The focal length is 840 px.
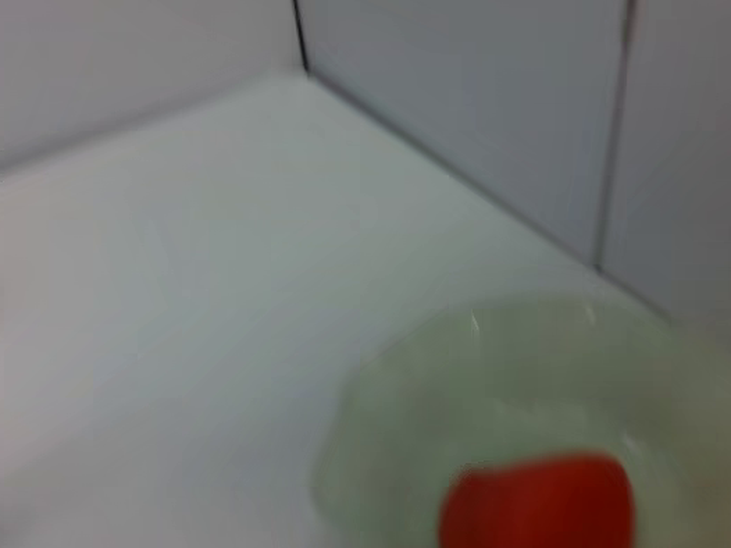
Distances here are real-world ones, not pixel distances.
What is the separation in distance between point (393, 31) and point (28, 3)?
285mm

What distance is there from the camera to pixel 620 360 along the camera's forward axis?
0.448 meters

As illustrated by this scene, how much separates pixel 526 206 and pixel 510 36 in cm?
12.3

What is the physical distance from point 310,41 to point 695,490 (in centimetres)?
53.6

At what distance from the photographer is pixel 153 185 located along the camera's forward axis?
2.278 ft

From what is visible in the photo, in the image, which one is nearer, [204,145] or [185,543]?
[185,543]

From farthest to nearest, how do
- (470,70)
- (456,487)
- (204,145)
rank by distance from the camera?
(204,145) > (470,70) > (456,487)

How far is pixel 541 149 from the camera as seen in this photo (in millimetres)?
549

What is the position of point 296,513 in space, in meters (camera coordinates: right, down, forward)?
(-0.036, 0.125, 0.438)

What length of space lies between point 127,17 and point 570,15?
40.1cm

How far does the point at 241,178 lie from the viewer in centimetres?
69.0

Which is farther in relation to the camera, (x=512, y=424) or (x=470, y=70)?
(x=470, y=70)

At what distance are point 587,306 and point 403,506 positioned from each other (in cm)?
14.6

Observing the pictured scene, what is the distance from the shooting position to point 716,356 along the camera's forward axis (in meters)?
0.419

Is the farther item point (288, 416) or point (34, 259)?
point (34, 259)

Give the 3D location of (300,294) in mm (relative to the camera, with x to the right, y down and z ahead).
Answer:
(-44, 14, 572)

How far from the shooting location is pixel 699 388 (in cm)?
42.0

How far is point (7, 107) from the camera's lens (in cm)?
70.0

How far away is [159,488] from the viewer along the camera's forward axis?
1.507 ft

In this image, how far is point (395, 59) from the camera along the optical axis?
660mm

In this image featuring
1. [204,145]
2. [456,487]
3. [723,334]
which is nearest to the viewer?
[456,487]

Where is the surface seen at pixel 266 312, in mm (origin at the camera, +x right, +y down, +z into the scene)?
(-66, 26, 561)

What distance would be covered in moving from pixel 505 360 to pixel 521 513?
0.417ft
